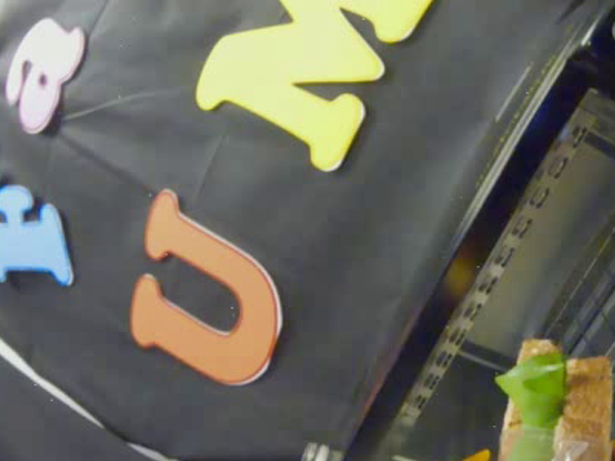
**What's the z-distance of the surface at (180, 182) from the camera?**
78.9 cm

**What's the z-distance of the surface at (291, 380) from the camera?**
79.9 cm

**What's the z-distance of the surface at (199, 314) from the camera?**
83.9 cm

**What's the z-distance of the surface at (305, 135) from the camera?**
68.7 cm

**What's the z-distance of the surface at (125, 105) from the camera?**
80.1 cm

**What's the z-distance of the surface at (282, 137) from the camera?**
70.2 cm

